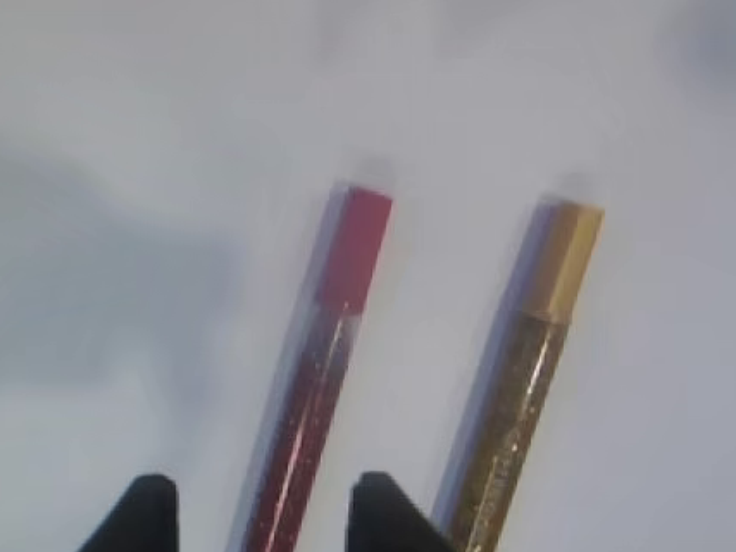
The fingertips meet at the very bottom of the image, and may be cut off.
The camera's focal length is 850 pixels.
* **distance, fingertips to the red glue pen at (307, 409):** 106 mm
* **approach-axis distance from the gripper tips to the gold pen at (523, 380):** 101 mm
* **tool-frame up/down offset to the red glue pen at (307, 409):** Down 33 mm
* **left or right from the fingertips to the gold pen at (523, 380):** Right
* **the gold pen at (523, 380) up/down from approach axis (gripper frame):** Down 25 mm
